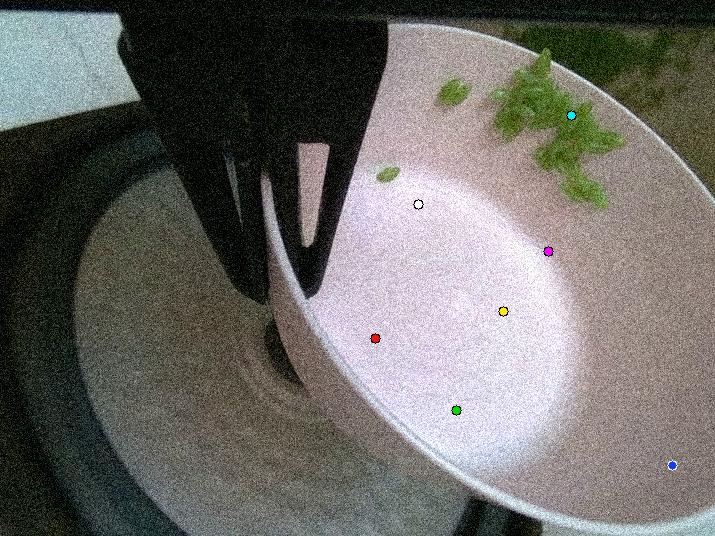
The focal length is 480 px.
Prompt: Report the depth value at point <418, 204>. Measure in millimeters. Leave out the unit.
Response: 168

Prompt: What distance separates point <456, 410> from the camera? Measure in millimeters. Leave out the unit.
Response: 137

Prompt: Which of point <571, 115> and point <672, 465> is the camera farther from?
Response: point <571, 115>

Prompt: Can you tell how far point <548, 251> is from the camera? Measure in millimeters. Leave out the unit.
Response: 167

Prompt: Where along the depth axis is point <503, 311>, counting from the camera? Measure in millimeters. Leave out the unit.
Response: 160

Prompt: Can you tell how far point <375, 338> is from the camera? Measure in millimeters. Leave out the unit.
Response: 142

